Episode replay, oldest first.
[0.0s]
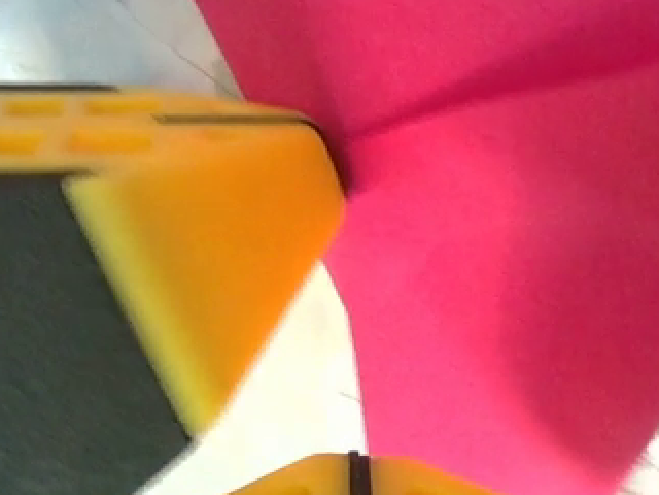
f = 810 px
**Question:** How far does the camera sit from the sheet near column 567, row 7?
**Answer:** Approximately 8.0 cm.

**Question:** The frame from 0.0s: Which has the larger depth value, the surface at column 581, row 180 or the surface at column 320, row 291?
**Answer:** The surface at column 320, row 291.

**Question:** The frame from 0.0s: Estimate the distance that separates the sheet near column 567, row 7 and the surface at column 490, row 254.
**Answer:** Approximately 3.4 cm.

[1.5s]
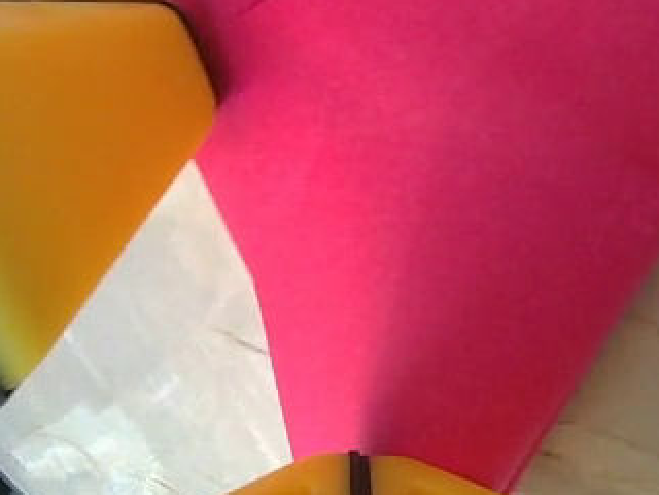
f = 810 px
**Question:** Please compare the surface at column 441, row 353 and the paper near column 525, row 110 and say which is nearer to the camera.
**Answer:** The paper near column 525, row 110.

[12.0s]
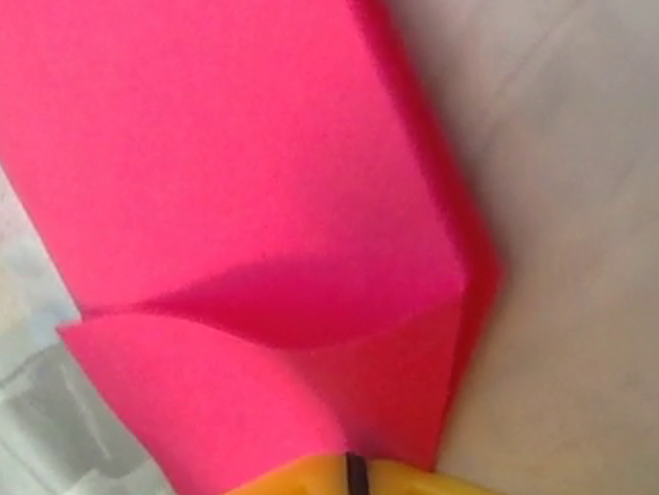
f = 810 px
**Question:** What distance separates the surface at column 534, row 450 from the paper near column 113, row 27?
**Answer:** Approximately 5.9 cm.

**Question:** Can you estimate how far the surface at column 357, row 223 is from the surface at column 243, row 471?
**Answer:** Approximately 6.0 cm.

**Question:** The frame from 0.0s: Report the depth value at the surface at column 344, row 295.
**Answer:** Approximately 13.0 cm.

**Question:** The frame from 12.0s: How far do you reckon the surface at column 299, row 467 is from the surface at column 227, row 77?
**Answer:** Approximately 4.2 cm.

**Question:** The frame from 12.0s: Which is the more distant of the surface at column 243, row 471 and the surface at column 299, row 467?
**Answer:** The surface at column 243, row 471.

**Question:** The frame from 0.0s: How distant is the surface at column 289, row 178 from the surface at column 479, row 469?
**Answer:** Approximately 5.5 cm.

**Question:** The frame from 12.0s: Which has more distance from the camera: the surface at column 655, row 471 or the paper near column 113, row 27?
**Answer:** The paper near column 113, row 27.

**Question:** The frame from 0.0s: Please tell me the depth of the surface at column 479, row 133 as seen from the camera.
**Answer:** Approximately 9.5 cm.

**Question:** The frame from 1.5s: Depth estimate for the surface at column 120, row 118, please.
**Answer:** Approximately 8.3 cm.

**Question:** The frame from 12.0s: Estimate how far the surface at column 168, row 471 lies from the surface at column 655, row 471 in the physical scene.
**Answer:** Approximately 9.7 cm.

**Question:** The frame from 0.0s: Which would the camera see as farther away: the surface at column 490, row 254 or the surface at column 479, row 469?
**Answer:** The surface at column 479, row 469.

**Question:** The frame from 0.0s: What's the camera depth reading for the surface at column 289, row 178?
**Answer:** Approximately 10.5 cm.

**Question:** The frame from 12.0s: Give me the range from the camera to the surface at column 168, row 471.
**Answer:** Approximately 14.2 cm.

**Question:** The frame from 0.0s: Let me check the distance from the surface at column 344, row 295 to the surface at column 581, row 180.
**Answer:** Approximately 5.2 cm.

